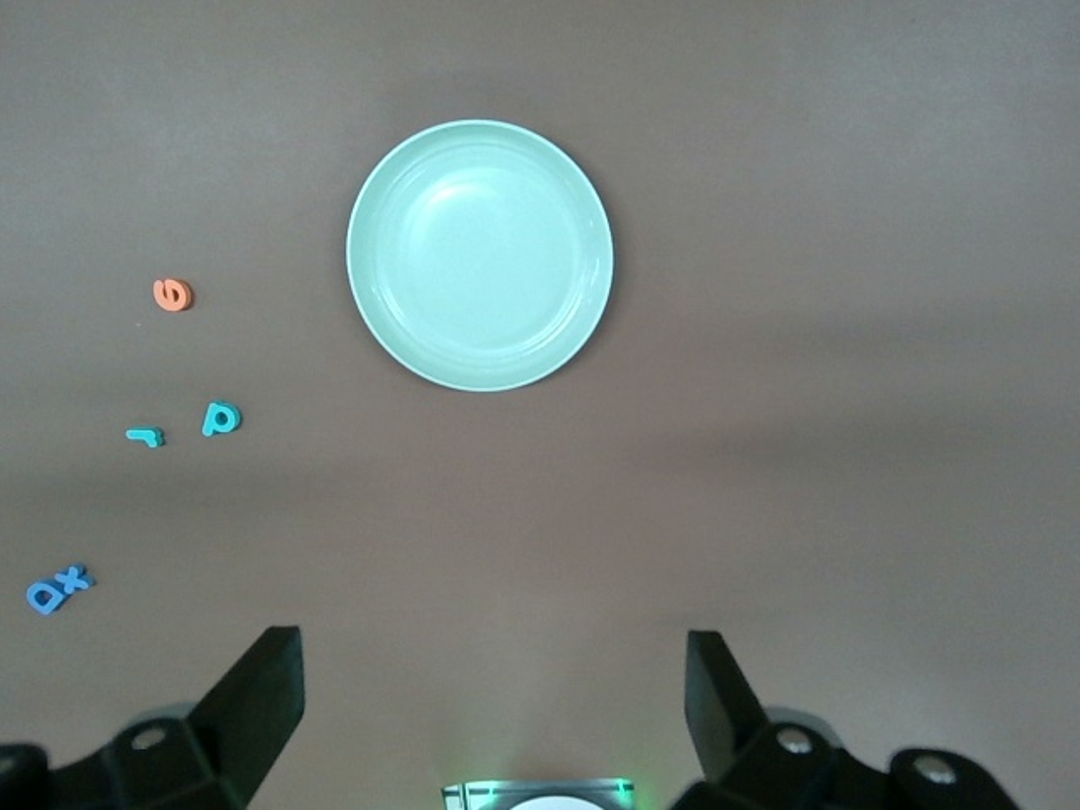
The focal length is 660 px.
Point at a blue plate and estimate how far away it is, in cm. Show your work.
Position in the image: (478, 243)
Edge pixels: (479, 120), (479, 390)
Apparent size = 390 - 120 = 270 px
Real size: about 19.9 cm
Distance = focal length * real size / apparent size = 660 * 19.9 / 270 = 48.6 cm
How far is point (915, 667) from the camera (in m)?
0.617
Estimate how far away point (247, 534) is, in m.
0.586
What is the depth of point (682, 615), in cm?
60.4
